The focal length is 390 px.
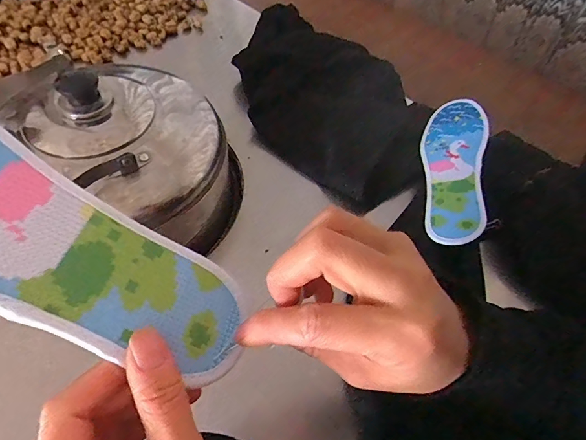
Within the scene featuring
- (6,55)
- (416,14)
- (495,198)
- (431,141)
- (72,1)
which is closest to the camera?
(495,198)

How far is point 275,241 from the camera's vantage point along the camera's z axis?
454 mm

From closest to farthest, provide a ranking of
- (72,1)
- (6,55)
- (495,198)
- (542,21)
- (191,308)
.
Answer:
(191,308) → (495,198) → (6,55) → (72,1) → (542,21)

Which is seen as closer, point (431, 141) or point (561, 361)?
point (561, 361)

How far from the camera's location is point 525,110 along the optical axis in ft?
3.757

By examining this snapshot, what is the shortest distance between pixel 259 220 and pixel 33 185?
31.5 cm

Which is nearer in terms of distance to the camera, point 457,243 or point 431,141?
point 457,243

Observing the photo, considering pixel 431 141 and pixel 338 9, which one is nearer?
pixel 431 141

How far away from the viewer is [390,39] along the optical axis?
1.305m

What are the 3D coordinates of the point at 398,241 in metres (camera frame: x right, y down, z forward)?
(0.047, 0.009, 0.175)

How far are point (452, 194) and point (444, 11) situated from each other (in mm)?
930

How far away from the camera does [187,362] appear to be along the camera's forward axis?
6.83 inches

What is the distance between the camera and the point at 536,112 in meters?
1.128

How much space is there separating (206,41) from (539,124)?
39.11 inches

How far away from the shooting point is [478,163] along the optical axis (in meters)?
0.450

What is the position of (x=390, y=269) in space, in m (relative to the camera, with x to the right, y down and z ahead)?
(0.040, 0.020, 0.160)

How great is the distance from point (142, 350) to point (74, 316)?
0.097 ft

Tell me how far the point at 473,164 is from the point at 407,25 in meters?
0.972

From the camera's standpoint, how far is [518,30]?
101.4cm

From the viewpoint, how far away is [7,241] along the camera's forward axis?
0.500ft

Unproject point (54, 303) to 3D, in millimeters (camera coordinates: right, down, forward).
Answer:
(-93, 32, 152)

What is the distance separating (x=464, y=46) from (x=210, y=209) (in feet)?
3.590

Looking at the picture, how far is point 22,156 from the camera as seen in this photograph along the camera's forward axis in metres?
0.168
